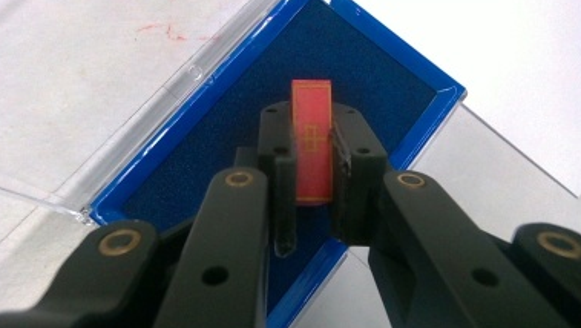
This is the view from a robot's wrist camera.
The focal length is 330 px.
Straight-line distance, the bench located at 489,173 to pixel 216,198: 130 millimetres.
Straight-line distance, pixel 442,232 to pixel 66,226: 136 millimetres.
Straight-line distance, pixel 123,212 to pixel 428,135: 120 millimetres.
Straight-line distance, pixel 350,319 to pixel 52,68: 163 millimetres.
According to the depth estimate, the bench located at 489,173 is 150 millimetres from the camera.
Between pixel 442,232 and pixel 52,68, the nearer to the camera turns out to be pixel 442,232.
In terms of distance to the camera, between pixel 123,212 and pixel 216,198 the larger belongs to pixel 123,212.
